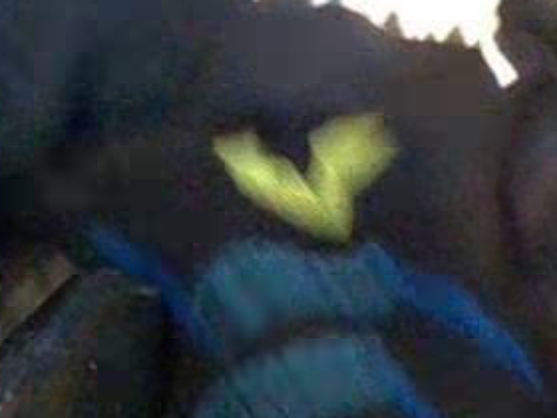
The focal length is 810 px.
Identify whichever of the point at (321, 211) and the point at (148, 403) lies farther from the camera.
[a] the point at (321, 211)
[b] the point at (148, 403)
[a] the point at (321, 211)
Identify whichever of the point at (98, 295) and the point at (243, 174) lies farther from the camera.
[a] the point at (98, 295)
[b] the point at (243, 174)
[b] the point at (243, 174)
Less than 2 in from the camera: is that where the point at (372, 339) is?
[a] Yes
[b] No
[b] No
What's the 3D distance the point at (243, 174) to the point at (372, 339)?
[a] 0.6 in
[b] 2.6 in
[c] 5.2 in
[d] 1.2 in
[d] 1.2 in
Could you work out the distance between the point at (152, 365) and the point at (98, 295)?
0.4 in.
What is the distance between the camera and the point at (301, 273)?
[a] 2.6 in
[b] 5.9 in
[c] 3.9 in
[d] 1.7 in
[c] 3.9 in
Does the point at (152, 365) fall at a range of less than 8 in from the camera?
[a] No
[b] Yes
[b] Yes
